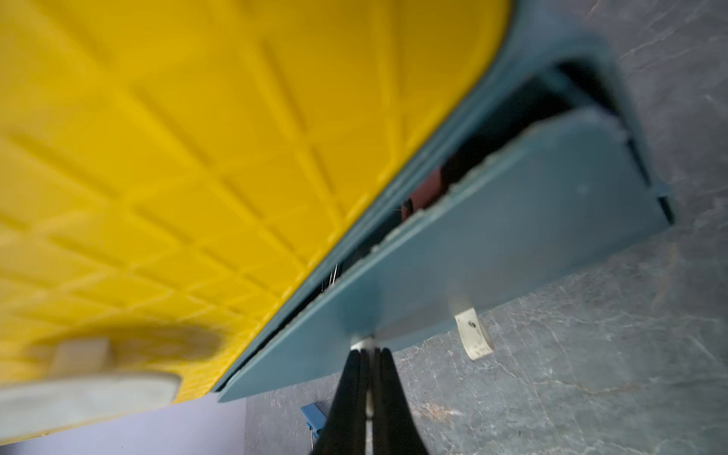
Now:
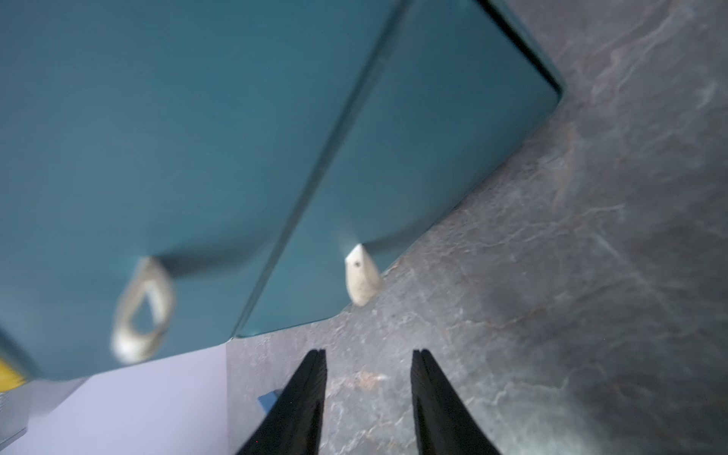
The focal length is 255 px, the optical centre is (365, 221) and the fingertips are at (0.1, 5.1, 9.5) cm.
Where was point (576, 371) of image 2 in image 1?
[668, 442]
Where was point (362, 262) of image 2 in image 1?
[477, 324]
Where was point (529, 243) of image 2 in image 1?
[626, 329]
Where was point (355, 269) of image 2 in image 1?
[469, 328]
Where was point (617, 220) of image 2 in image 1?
[713, 330]
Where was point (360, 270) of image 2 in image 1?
[476, 330]
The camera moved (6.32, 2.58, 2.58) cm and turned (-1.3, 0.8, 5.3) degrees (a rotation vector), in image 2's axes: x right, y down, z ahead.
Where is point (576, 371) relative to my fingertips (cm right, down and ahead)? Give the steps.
In image 1: (668, 442)
Lens distortion: small
With the camera's turn undone = (668, 442) rotated by (1.3, -0.8, -5.3) degrees = (672, 401)
Disparity in x = 672 - 576 = 96 px
Pixels from centre = 672 - 365 = 307 px
Depth = (focal length * move right - pixels from centre * move ahead) / disparity = (255 * 6.32 - 307 * 2.58) / 96 = (1611.6 - 792.06) / 96 = 819.54 / 96 = 8.5 cm
Right of the camera: about 7.1 cm
Down from the camera: about 4.7 cm
From the fingertips = (right, down, depth) - fingertips = (7.1, 4.7, 8.5) - (0.1, 5.1, 9.5) = (7.0, -0.4, -1.0) cm
Would the fingertips close on that exact spot? no
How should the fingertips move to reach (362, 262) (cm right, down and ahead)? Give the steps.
In image 1: (477, 324)
Lens distortion: small
With the camera's turn undone = (477, 324) rotated by (1.3, -0.8, -5.3) degrees = (480, 306)
Disparity in x = 480 - 362 = 118 px
Pixels from centre = 480 - 365 = 115 px
Depth = (focal length * move right - pixels from centre * move ahead) / disparity = (255 * 6.32 - 115 * 2.58) / 118 = (1611.6 - 296.7) / 118 = 1314.9 / 118 = 11.1 cm
Right of the camera = (x - centre x) * depth / focal length = (362 - 365) * 11.1 / 255 = -0.1 cm
Down from the camera = (y - centre y) * depth / focal length = (262 - 221) * 11.1 / 255 = 1.8 cm
From the fingertips = (right, down, depth) - fingertips = (-0.1, 1.8, 11.1) - (0.1, 5.1, 9.5) = (-0.2, -3.3, 1.6) cm
Would the fingertips close on that exact spot? no
